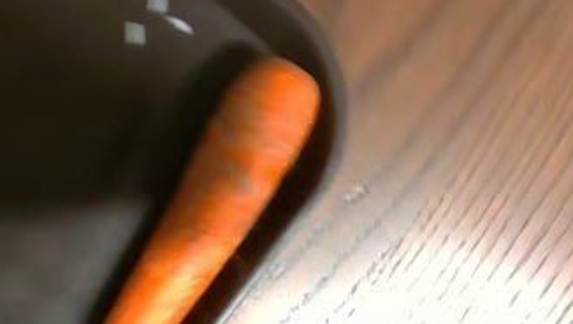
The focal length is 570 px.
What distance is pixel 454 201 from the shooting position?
8.69 inches

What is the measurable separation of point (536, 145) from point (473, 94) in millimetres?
34

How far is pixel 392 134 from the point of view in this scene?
0.216 m

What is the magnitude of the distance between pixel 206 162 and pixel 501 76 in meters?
0.122

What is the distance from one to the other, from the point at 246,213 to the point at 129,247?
0.157 ft

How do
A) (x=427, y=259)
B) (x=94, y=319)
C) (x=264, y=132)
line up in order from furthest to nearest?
(x=427, y=259) → (x=94, y=319) → (x=264, y=132)

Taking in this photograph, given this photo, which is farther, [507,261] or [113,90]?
[507,261]

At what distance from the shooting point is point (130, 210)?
0.653 ft

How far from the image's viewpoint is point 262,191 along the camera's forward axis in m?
0.181

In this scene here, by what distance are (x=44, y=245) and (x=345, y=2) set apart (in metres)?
0.137

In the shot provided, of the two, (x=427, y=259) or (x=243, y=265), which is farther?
(x=427, y=259)

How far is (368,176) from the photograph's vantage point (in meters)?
0.215

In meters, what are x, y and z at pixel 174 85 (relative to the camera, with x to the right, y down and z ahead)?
(-0.039, -0.027, 0.200)

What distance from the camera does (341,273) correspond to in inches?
8.43

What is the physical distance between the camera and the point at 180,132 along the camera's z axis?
0.201 metres

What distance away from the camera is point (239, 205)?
0.179 meters

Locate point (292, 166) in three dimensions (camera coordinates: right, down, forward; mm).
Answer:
(2, 2, 206)

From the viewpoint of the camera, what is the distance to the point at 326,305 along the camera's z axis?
0.701 ft

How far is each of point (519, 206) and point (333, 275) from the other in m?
0.080

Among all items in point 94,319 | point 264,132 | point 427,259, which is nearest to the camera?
point 264,132

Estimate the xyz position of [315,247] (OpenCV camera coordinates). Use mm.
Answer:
(11, 32, 212)

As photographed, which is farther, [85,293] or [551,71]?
[551,71]

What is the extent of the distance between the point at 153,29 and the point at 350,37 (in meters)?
0.071
